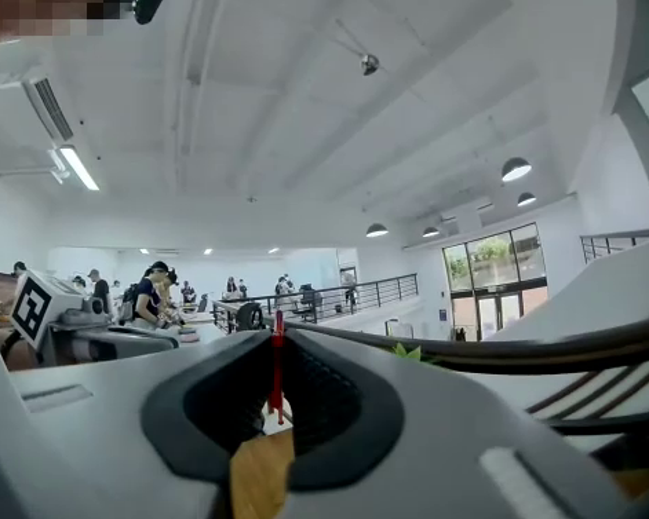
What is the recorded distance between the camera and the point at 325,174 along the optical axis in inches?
178.69

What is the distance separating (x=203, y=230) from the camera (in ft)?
13.119

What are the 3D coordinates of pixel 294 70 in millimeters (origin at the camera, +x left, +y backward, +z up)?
(271, -1945, 2325)

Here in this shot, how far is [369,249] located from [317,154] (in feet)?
10.605

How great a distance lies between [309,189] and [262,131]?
2.301 metres

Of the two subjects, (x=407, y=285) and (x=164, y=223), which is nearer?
(x=164, y=223)

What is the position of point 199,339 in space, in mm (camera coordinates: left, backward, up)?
(1315, -1957, -916)

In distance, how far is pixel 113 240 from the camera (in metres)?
2.945

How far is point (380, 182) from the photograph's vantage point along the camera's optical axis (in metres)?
5.091

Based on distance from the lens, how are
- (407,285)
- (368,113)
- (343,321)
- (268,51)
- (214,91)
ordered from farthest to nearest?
(407,285) → (343,321) → (368,113) → (214,91) → (268,51)

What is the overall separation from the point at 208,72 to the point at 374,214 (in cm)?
550.4

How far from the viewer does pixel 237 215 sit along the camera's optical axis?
4.382 m

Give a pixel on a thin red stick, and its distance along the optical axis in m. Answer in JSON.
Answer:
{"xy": [277, 371], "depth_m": 0.101}

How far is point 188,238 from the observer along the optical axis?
3.836 m

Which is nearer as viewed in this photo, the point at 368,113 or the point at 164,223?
the point at 368,113

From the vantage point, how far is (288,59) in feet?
5.796

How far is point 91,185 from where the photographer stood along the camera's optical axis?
1.843m

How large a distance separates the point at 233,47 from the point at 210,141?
65.33 inches
